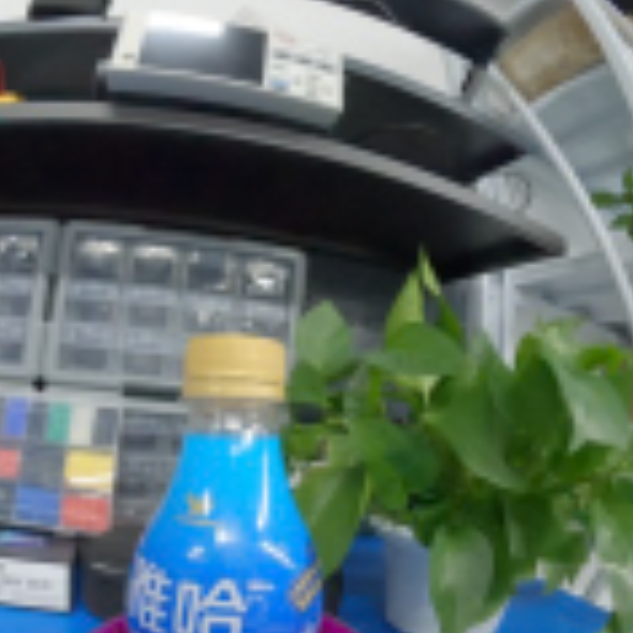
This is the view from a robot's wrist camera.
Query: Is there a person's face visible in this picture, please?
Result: No, there isn't.
Query: Can you tell if point 147,233 is more than 100 centimetres away from the camera? (Y/N)
Result: N
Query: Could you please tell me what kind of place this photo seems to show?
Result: It looks like an indoor workspace or lab bench with dark shelves and storage drawers.
Query: closer one? point 227,372 / the green plant near 501,442
Result: point 227,372
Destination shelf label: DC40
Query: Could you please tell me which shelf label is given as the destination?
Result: The label is DC40.
Query: Give me the range from the camera to the blue bottle near 227,630. Answer in centimeters.
Result: 8.1 centimetres
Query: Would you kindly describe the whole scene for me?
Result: A bottle with a bright blue label and a gold-coloured cap stands in the foreground, with a leafy green plant to its right. Behind them are clear-fronted storage drawers and a panel of coloured squares. Above, a pale device with a screen sits on a dark shelf.
Query: Find the real distance, not the image one, between the green plant near 501,442 and the blue bottle near 227,630. Answer in centimeters.
Result: 20.7 centimetres
